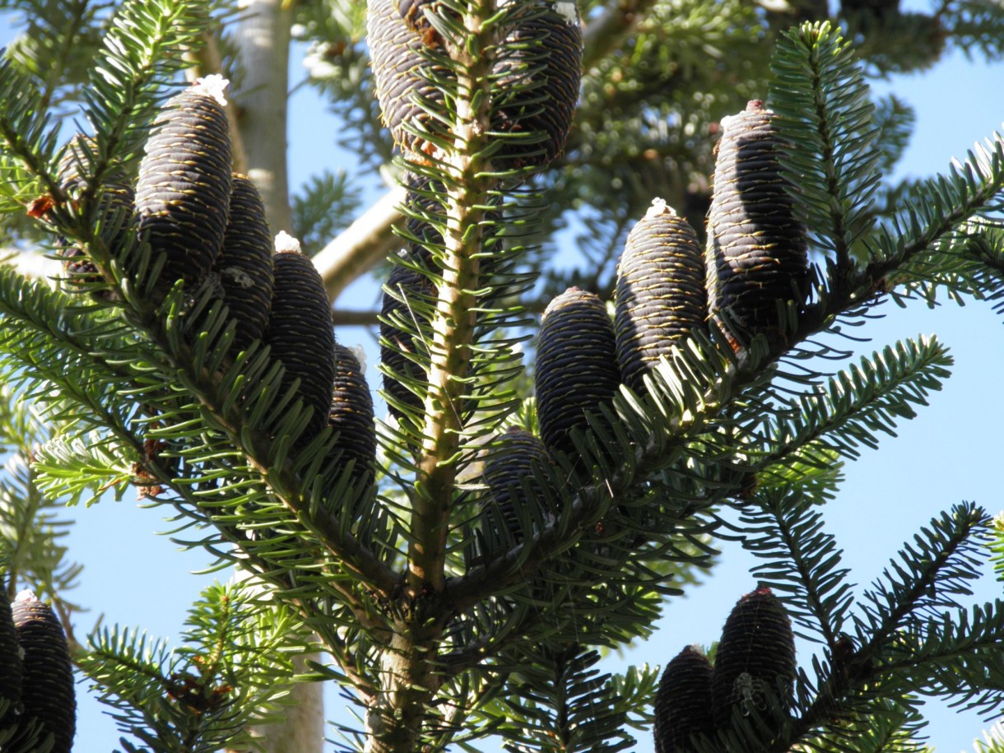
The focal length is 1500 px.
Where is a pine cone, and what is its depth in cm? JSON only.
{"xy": [752, 230], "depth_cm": 60.6}
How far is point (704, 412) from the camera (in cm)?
59.1
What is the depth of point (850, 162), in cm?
60.3
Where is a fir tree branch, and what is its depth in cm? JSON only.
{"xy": [826, 136], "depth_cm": 60.3}
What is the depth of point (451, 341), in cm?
60.3
